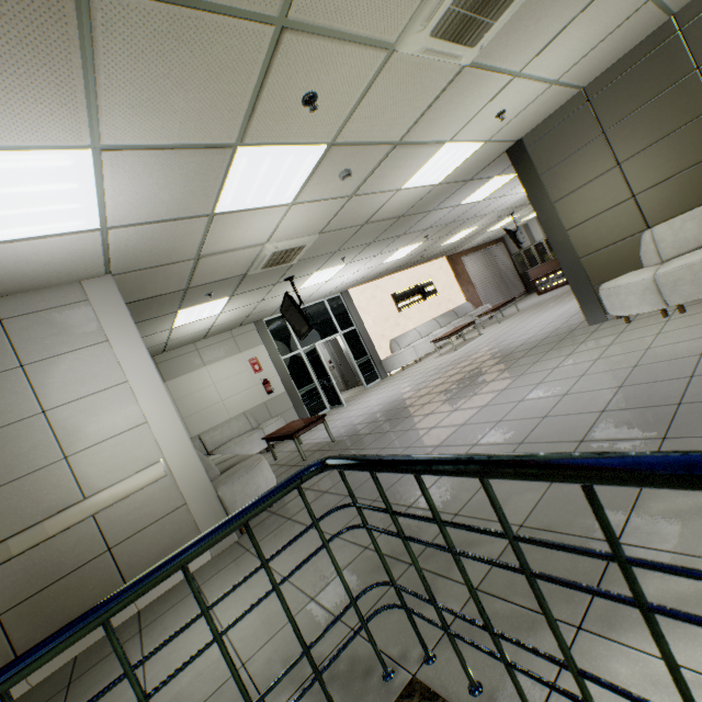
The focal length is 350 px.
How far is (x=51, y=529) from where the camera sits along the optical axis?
3.16m

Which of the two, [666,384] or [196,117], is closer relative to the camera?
[196,117]

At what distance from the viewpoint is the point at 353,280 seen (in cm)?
1089

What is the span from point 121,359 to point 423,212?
6.09m

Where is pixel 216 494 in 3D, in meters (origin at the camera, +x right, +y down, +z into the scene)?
(-1.51, 1.61, 3.96)

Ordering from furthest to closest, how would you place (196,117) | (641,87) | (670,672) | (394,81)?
(641,87) → (394,81) → (196,117) → (670,672)

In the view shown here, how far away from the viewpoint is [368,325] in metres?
12.2

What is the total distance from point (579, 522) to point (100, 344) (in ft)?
14.6

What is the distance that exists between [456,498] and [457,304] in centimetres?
1335

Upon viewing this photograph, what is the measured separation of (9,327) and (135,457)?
5.67ft

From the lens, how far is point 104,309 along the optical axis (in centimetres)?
382

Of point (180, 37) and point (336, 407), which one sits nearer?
point (180, 37)

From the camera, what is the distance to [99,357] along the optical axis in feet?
12.2

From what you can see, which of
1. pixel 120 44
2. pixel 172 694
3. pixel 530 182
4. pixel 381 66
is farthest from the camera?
pixel 530 182

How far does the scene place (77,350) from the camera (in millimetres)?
3627

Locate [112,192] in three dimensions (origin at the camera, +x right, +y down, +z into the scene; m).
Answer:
(-1.87, -1.24, 2.75)

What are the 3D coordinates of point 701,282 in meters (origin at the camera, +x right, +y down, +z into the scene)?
(4.11, -0.80, 4.12)

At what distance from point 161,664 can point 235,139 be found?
386cm

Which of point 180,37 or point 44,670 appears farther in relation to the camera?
point 44,670

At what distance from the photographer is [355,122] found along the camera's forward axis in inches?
130

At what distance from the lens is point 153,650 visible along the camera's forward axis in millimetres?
1164

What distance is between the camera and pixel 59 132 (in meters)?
2.09

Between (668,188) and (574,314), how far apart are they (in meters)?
3.24
